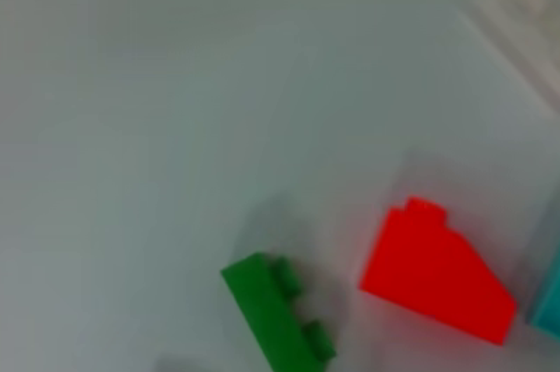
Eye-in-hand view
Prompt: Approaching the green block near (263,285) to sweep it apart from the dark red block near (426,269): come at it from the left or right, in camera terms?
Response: right

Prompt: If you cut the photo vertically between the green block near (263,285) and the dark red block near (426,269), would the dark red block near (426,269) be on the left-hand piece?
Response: no

